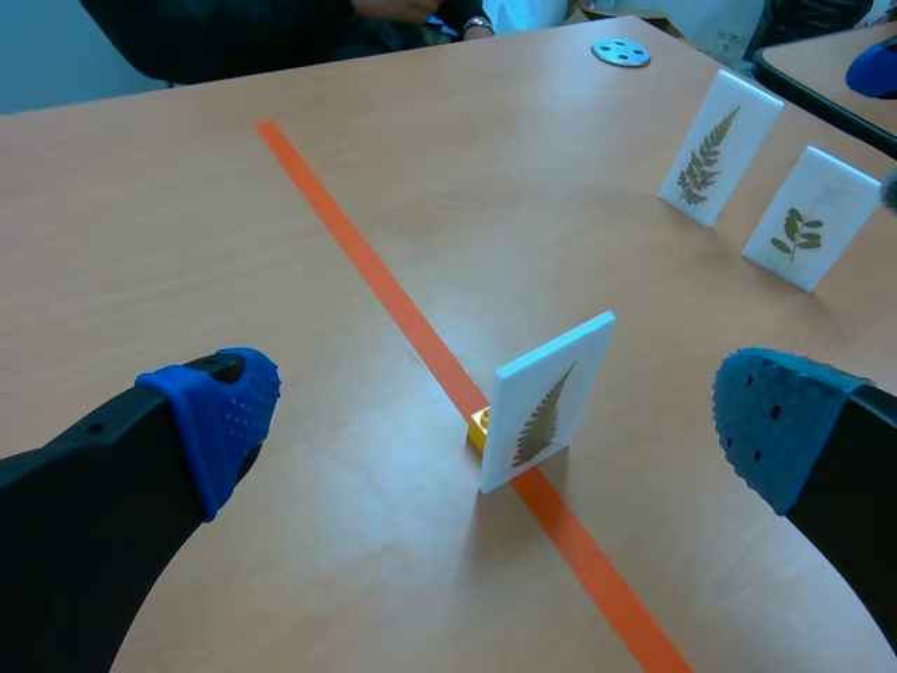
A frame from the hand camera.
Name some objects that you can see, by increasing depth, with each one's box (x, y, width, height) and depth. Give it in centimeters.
- white fern card: [481, 311, 134, 183]; 26.6 cm
- yellow plastic block: [468, 407, 21, 46]; 31.4 cm
- white fern card: [743, 147, 137, 145]; 40.1 cm
- white fern card: [659, 70, 124, 157]; 42.2 cm
- blue disc with holes: [591, 38, 61, 29]; 69.0 cm

